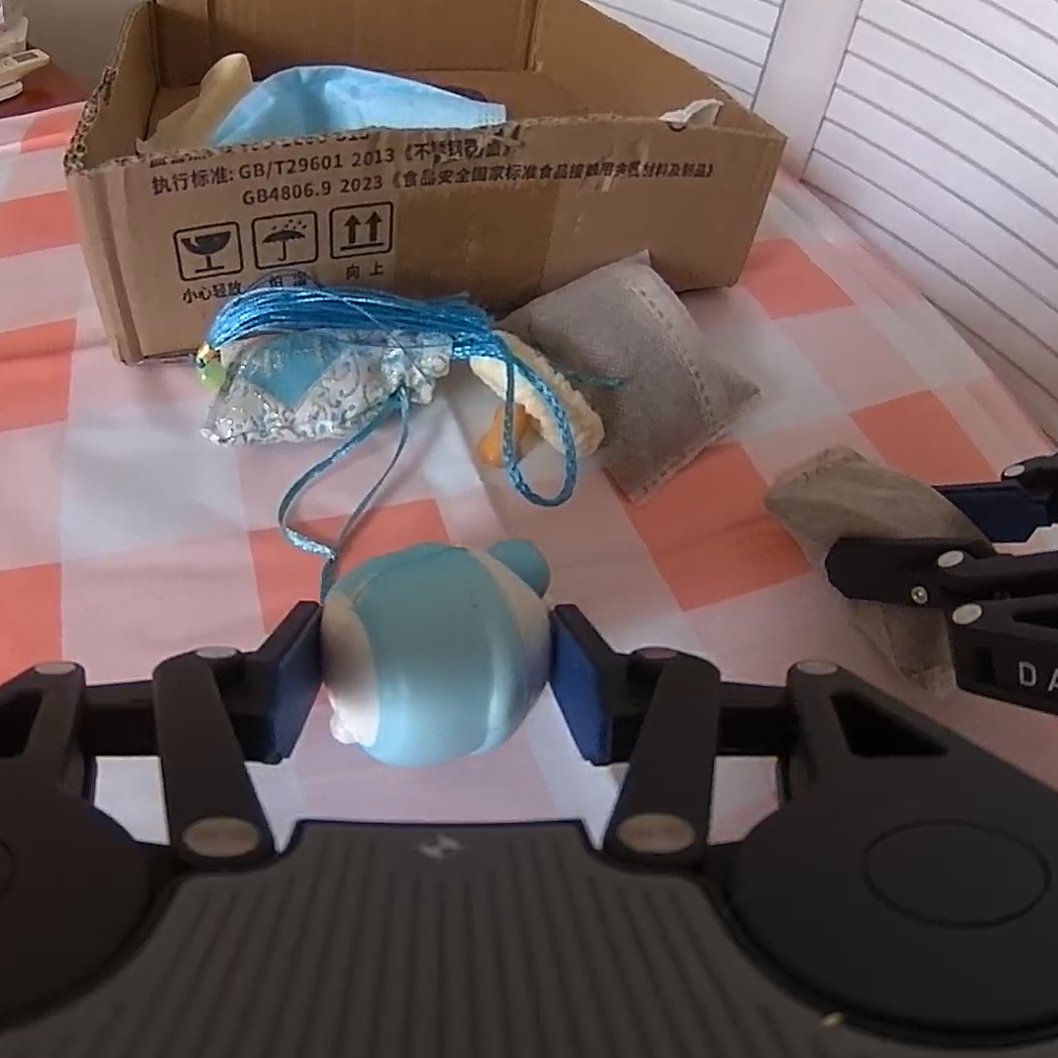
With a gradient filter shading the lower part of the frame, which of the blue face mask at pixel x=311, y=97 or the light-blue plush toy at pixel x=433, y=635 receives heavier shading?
The light-blue plush toy
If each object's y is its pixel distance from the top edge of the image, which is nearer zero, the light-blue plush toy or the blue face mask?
The blue face mask
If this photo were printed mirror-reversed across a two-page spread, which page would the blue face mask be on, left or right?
Right
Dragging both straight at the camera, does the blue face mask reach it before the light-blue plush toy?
No
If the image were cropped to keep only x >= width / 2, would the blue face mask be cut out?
Yes
